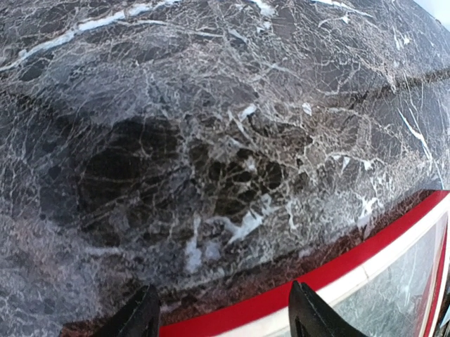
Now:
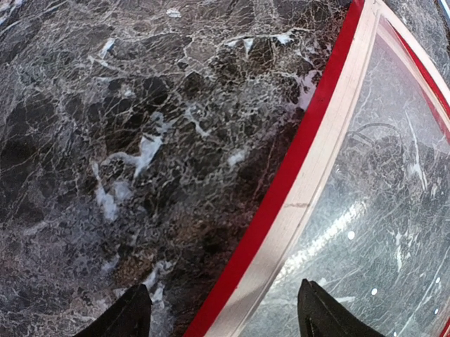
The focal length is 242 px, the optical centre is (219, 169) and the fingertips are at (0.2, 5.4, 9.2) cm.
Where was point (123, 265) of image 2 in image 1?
[180, 312]
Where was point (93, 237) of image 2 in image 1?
[164, 281]
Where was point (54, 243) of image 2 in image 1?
[118, 272]
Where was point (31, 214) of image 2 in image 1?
[105, 236]
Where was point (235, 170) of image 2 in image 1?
[300, 262]
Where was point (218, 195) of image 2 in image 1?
[281, 277]
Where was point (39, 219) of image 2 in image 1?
[113, 244]
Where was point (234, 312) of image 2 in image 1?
out of view
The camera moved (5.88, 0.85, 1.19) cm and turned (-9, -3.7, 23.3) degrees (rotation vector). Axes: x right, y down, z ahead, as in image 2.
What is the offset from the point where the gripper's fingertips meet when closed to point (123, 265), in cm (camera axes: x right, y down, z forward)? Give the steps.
In image 1: (180, 312)
Lens distortion: too large to triangulate
Depth by eye: about 10.1 cm
Right of the camera: about -4.5 cm
Down from the camera: about 4.5 cm
From the fingertips = (right, down, depth) - fingertips = (-4.5, 4.5, 10.1) - (0.2, 5.4, 9.2) = (-4.7, -0.9, 0.9) cm
If I closed now, would that point be between the fingertips? maybe
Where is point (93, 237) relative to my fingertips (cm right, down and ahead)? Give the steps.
In image 1: (164, 281)
Lens distortion: too large to triangulate
Depth by eye: about 9.8 cm
Right of the camera: about -5.8 cm
Down from the camera: about 3.2 cm
From the fingertips = (right, down, depth) - fingertips = (-5.8, 3.2, 9.8) - (0.2, 5.4, 9.2) = (-6.0, -2.2, 0.6) cm
If I closed now, would that point be between the fingertips? no
